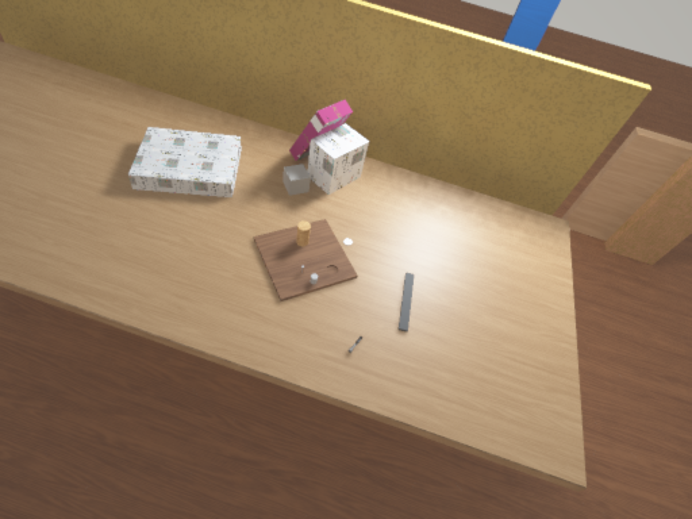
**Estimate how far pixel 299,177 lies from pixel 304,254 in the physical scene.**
0.197m.

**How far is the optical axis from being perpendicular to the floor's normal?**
52°.

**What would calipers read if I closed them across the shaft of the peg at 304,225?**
0.026m.

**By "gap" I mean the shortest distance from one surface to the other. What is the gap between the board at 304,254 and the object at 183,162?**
0.131m.

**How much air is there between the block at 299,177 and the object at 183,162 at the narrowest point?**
0.111m.

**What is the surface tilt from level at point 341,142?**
0°.

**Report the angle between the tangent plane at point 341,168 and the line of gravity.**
0°.

